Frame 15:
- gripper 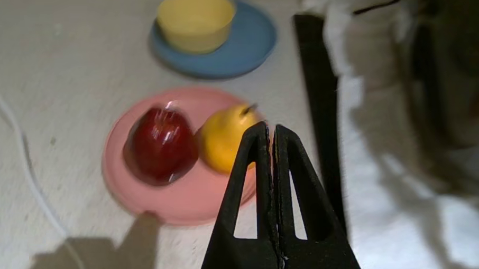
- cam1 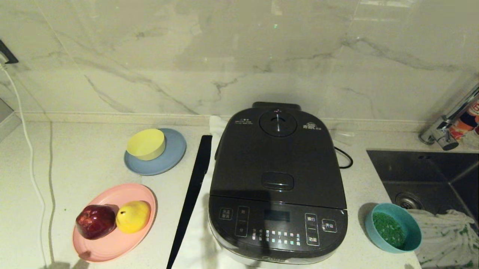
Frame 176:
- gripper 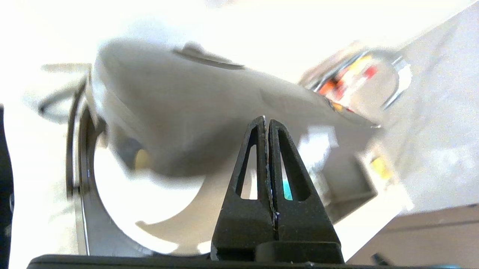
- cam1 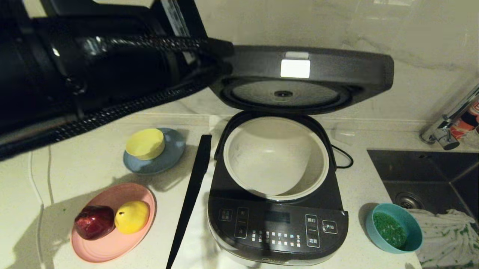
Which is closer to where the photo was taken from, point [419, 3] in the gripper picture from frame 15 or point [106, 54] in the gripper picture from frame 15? point [419, 3] in the gripper picture from frame 15
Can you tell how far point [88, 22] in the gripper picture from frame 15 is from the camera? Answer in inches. 22.8 inches
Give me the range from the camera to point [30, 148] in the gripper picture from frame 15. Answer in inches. 16.4 inches
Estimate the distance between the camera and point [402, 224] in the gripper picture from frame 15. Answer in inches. 15.1 inches
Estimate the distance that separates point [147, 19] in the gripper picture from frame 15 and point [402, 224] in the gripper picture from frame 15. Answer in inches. 20.0 inches
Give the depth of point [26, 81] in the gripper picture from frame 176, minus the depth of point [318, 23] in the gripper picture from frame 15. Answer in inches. -8.4 inches
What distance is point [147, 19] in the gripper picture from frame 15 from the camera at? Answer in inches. 23.6 inches
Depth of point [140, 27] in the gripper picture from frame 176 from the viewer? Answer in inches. 16.6 inches
